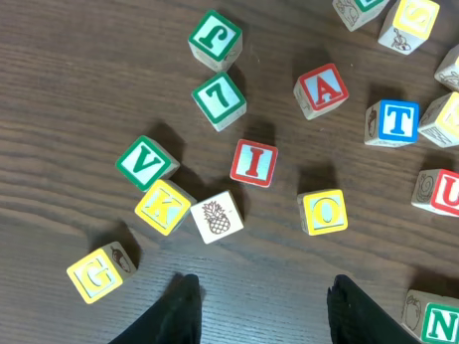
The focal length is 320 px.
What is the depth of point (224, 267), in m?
0.262
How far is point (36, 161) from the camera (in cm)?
25.7
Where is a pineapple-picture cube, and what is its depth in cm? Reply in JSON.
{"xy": [215, 212], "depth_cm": 23.2}
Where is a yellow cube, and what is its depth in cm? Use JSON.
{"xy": [453, 115], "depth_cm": 24.3}
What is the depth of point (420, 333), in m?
0.238
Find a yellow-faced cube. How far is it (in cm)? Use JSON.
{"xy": [321, 204], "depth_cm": 23.7}
